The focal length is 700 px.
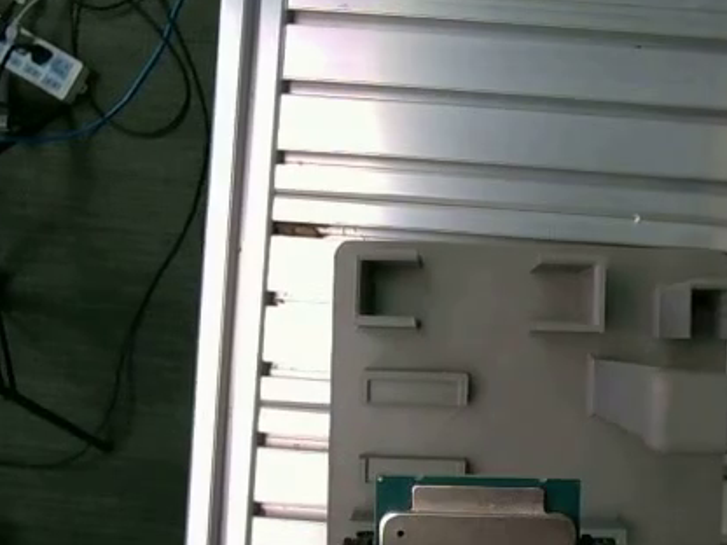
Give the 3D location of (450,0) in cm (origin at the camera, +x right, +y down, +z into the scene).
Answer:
(5.0, -15.2, 40.0)

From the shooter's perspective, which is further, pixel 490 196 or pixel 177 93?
pixel 177 93

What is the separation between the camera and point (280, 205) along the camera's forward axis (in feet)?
1.316

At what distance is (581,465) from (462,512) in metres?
0.244

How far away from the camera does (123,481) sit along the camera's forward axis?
1255 mm

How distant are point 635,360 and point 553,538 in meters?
0.248

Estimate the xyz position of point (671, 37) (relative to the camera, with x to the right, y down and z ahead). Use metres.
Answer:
(0.173, -0.132, 0.384)

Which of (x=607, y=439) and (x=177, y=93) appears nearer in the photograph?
(x=607, y=439)

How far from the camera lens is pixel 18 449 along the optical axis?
50.63 inches

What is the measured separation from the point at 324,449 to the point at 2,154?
1169mm

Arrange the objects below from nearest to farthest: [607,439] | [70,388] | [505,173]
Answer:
[607,439] → [505,173] → [70,388]

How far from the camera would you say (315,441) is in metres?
0.390

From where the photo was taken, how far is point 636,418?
259 millimetres

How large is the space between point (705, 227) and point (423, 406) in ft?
0.609

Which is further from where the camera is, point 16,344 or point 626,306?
point 16,344

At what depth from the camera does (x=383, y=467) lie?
36.6cm

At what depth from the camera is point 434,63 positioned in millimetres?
398

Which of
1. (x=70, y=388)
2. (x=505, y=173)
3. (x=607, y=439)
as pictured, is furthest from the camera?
(x=70, y=388)

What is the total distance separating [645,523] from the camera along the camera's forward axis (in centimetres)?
35.7

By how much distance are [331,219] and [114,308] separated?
98.5 cm

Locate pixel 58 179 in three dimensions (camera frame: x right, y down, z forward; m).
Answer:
(-0.542, -0.164, 1.313)

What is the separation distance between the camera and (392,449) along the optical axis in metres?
0.373

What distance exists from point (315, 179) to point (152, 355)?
953mm
